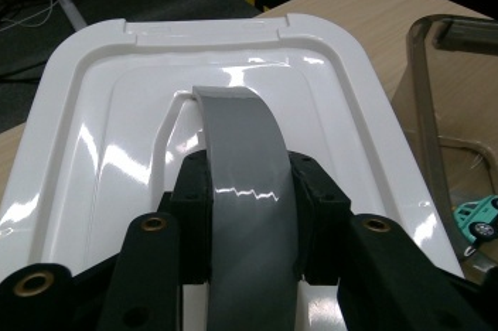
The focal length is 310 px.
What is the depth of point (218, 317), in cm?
7.6
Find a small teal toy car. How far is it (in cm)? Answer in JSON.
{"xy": [477, 214], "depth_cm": 25.6}
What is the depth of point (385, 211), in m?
0.115
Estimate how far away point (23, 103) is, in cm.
132.0
